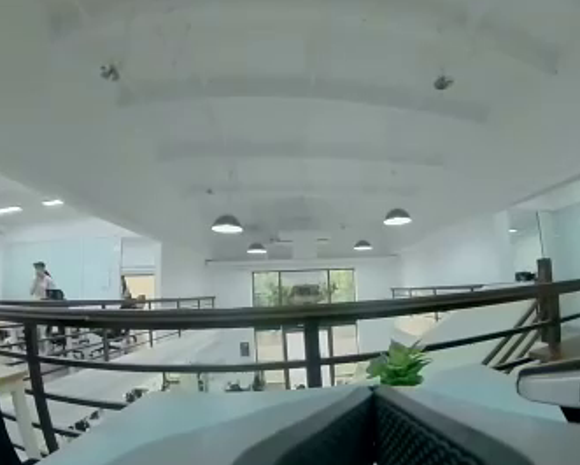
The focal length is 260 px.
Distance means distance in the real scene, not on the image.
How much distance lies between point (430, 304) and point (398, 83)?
3181 mm

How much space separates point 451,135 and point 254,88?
317.6 cm

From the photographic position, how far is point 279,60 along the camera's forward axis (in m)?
2.977

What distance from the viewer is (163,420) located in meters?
0.627

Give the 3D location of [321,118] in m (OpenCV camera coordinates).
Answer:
(0.417, -1.730, 3.910)

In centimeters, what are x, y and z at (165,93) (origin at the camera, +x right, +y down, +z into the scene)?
(-175.8, -187.1, 350.6)

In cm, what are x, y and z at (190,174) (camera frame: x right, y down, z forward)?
(-200.2, -114.9, 539.9)

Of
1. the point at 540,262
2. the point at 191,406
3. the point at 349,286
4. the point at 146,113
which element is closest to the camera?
the point at 191,406

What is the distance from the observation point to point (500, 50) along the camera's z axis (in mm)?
2102

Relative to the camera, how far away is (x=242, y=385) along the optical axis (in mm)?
7176

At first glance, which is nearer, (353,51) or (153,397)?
(153,397)

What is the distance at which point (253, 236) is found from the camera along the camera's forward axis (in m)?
6.707

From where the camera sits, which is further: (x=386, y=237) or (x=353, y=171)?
(x=386, y=237)

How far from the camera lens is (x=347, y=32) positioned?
247.8 cm

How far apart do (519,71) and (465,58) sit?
0.757m

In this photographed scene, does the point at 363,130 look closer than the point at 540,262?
No

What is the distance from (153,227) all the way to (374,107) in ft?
14.189

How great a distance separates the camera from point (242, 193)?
591.7 cm

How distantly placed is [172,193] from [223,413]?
18.076ft

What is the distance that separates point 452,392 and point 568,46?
3812 millimetres

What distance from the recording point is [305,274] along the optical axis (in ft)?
20.689

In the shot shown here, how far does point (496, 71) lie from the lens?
7.879 feet

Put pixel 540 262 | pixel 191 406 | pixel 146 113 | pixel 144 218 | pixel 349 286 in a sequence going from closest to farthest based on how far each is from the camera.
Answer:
pixel 191 406 < pixel 540 262 < pixel 146 113 < pixel 144 218 < pixel 349 286
